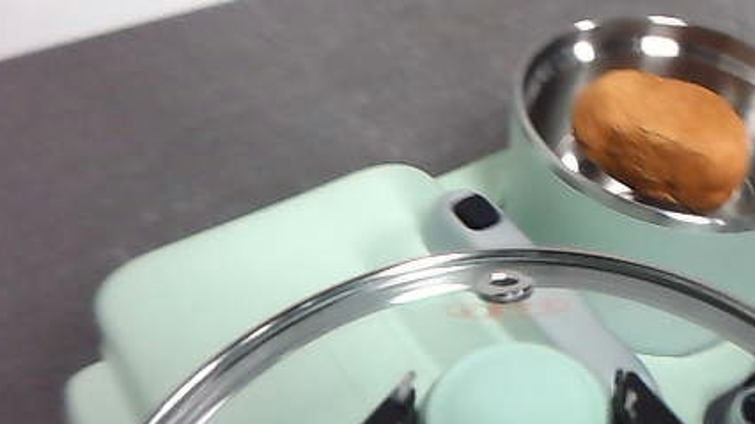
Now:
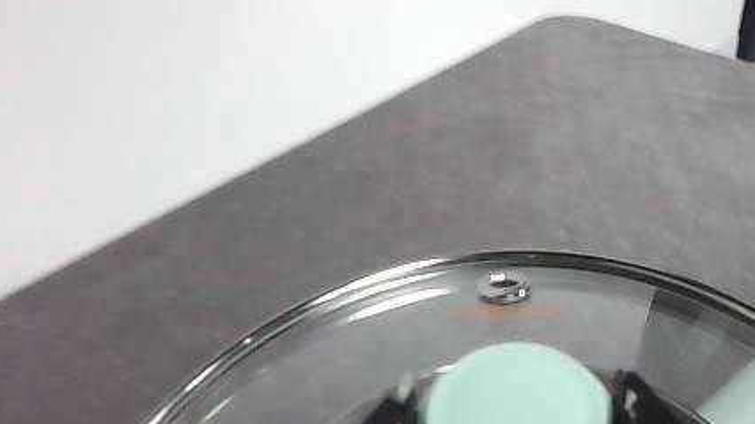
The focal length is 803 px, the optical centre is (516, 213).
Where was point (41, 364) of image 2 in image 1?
[349, 21]
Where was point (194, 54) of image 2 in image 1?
out of view
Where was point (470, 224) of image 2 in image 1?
[661, 4]
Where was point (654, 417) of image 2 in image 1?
on the gripper
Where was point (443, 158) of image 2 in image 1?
out of view
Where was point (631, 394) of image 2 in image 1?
on the gripper
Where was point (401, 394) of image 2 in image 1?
on the gripper
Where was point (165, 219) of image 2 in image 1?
out of view
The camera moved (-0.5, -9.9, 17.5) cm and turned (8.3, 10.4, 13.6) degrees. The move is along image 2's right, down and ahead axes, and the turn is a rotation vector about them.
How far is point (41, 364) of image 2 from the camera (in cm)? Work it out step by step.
Same point in image 1: (349, 21)
Lens distortion: small
With the camera's turn undone = (349, 21) rotated by (-8.3, -10.4, -13.6) degrees = (166, 196)
Shift in y = 196 - 364 = -168 px
Pixels from centre = 196 - 213 = -17 px
Depth = (focal length * move down - pixels from centre * move ahead) / shift = (803 * (-9.9) - (-17) * 17.5) / (-168) = (-7949.7 - (-297.5)) / (-168) = -7652.2 / (-168) = 45.5 cm
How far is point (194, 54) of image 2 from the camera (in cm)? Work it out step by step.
Same point in image 1: out of view, so can't triangulate
Estimated depth ~ 55.7 cm
